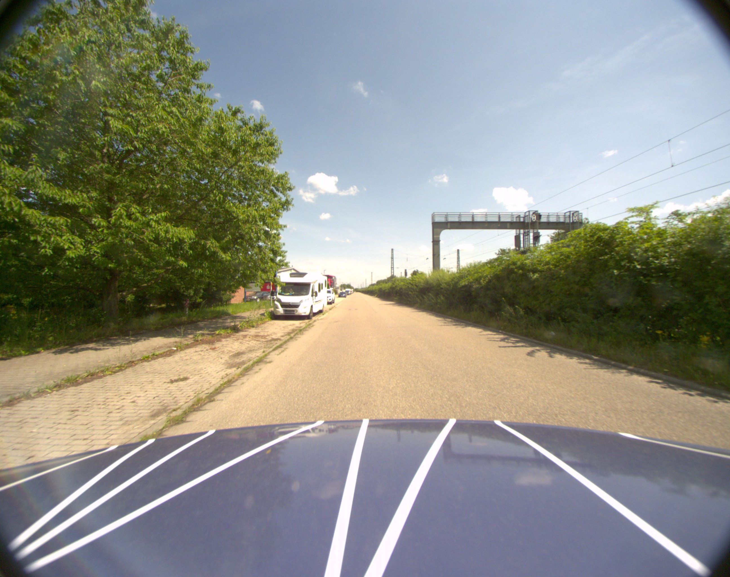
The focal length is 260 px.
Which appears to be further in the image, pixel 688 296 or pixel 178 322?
pixel 178 322

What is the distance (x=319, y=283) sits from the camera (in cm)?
1632

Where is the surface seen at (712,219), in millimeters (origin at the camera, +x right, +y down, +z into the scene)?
(6233, -1287, 4612)

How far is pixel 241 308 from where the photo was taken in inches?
720

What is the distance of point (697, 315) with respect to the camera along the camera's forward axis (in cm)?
442

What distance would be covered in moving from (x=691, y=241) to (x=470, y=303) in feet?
27.1

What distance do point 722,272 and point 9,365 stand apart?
13590 mm

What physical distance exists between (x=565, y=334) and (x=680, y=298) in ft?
8.76

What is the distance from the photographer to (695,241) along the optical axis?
4.77 meters

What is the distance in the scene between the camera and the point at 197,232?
26.3ft

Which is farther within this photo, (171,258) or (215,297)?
(215,297)

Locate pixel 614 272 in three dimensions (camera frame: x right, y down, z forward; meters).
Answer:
(5.71, -0.42, 5.90)

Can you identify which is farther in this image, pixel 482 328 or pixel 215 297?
pixel 215 297

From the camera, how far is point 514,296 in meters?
9.35

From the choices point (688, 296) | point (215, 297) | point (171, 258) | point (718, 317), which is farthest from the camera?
point (215, 297)

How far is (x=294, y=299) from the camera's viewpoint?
13.8m

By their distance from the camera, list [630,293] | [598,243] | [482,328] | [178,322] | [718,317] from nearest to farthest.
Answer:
[718,317]
[630,293]
[598,243]
[482,328]
[178,322]

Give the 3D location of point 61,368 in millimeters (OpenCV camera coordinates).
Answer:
(-6348, 1597, 5333)

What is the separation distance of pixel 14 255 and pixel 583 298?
14.5 meters

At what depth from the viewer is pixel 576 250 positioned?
7.18 metres

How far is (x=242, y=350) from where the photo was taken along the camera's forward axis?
7.54 m

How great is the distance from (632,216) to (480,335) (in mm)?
4938

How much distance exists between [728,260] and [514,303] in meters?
5.48
